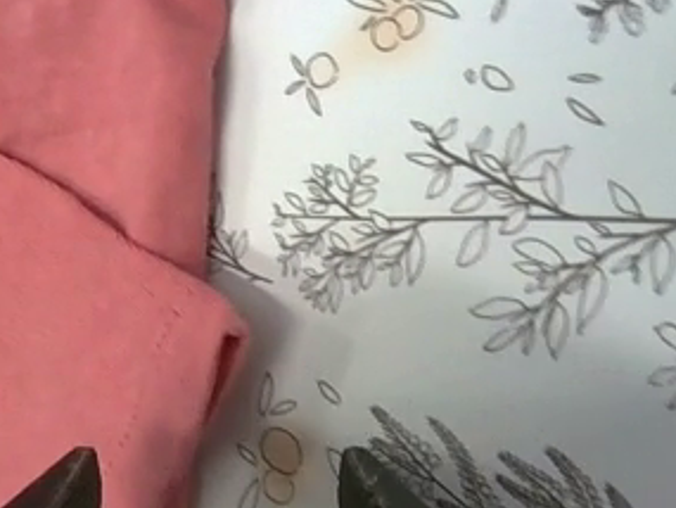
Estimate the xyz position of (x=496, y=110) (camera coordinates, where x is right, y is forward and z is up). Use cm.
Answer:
(2.2, 14.0, 2.0)

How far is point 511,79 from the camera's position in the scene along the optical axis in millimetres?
138

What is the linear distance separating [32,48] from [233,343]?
7.2 cm

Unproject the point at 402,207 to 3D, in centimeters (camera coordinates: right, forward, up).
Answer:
(1.0, 14.7, 0.7)

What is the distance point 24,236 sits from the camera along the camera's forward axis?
0.183 metres

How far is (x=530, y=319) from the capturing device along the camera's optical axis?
0.446 feet

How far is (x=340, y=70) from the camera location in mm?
154

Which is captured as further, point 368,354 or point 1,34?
point 1,34

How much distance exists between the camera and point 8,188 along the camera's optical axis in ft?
0.607

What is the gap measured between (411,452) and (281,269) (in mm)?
38

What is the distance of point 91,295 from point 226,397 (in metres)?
0.033

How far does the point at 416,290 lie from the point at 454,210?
0.014m

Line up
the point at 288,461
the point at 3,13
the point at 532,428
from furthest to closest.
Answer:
the point at 3,13 > the point at 288,461 > the point at 532,428

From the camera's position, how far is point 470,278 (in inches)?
5.55

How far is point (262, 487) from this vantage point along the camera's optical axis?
0.529 feet

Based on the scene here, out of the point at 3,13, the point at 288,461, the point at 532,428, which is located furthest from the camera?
the point at 3,13

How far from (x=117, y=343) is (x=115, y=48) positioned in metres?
0.053

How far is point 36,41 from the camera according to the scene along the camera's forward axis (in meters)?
0.178

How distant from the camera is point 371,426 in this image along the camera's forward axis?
150 mm

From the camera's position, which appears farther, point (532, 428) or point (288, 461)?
point (288, 461)

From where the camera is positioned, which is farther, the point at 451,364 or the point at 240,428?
the point at 240,428

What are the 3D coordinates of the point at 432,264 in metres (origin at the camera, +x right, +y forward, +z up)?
(0.014, 0.144, -0.002)
